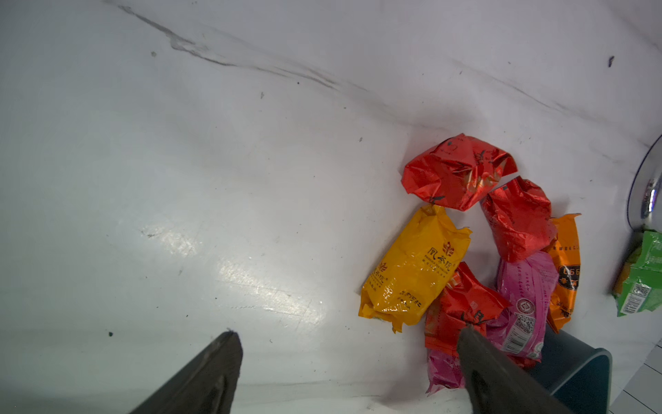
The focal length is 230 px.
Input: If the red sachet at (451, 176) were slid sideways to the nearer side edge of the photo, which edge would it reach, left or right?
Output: right
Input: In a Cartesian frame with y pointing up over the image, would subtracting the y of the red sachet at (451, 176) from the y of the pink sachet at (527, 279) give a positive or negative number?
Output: negative
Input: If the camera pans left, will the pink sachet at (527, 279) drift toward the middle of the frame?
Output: no
